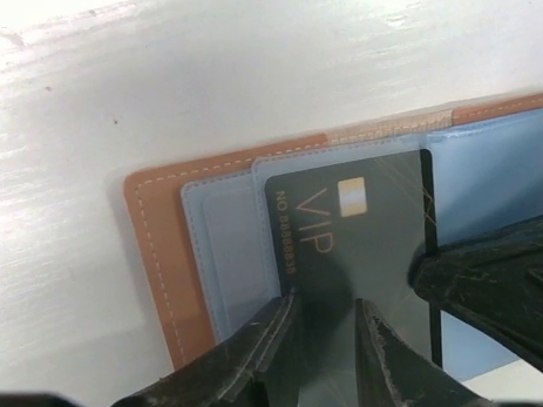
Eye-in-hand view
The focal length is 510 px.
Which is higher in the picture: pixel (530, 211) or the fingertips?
pixel (530, 211)
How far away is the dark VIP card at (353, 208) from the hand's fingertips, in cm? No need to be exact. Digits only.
3
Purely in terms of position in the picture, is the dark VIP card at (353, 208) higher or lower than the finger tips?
higher
